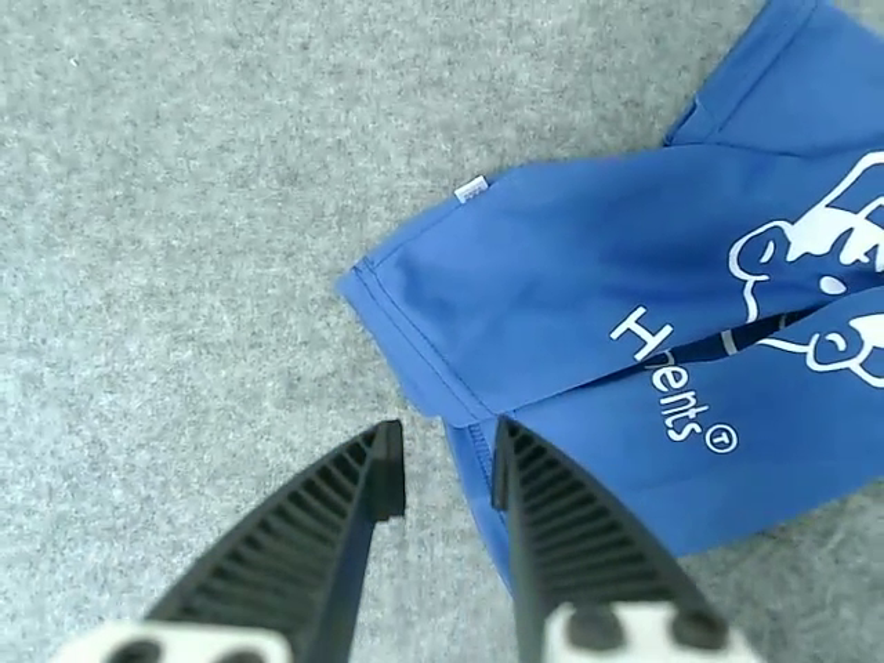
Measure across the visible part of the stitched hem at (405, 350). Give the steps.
Real span ≈ 8.1 cm
Edge pixels: (344, 273), (464, 425)
Span in the image = √((464 - 344)² + (425 - 273)²) = 194 px
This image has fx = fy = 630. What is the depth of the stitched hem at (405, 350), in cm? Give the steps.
Depth = focal length × real span / span in the image = 630 × 8.1 / 194 = 26.3 cm
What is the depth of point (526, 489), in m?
0.108
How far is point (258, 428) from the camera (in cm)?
26.6
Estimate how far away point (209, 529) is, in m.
0.270
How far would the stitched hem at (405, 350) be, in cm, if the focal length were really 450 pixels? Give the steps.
Depth = focal length × real span / span in the image = 450 × 8.1 / 194 = 18.8 cm
